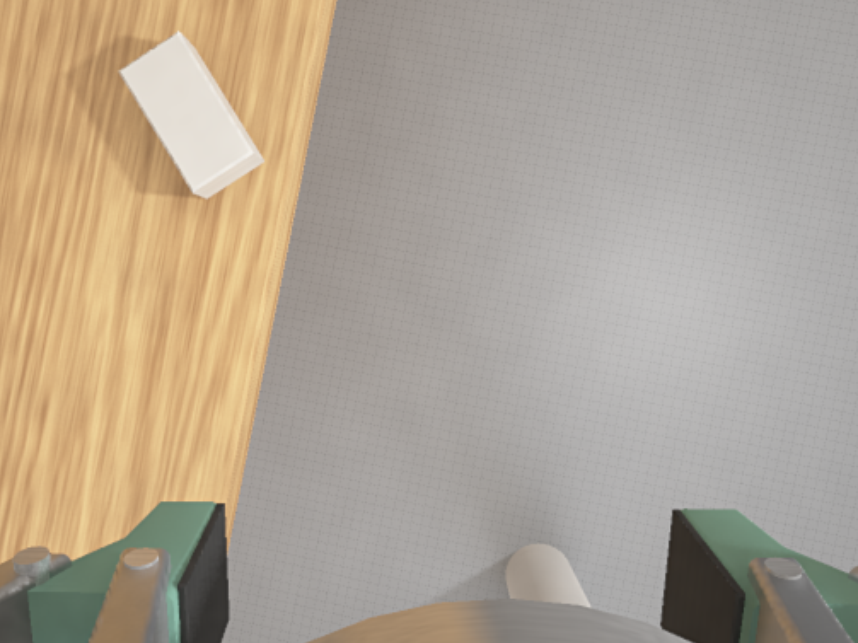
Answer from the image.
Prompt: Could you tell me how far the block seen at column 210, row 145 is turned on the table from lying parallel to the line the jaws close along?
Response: ~58 deg

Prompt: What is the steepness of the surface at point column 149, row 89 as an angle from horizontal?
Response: ~0 deg

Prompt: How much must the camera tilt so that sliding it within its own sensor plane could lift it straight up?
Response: ~88 deg

